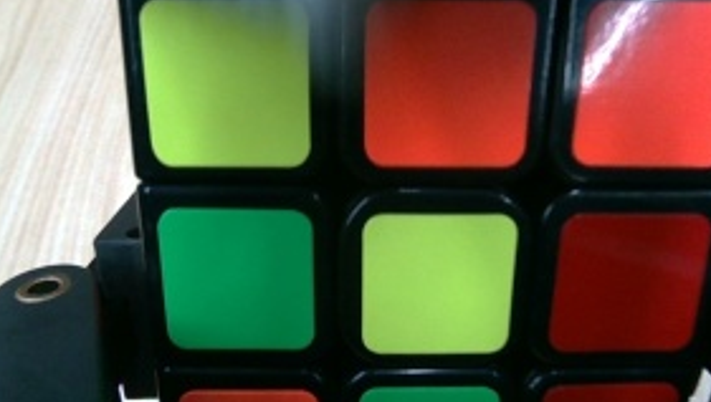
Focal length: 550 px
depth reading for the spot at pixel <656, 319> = 7 centimetres
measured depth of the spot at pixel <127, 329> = 8 centimetres
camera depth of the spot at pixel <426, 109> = 6 centimetres
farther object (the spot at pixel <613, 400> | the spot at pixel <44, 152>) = the spot at pixel <44, 152>
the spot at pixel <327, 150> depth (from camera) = 7 centimetres
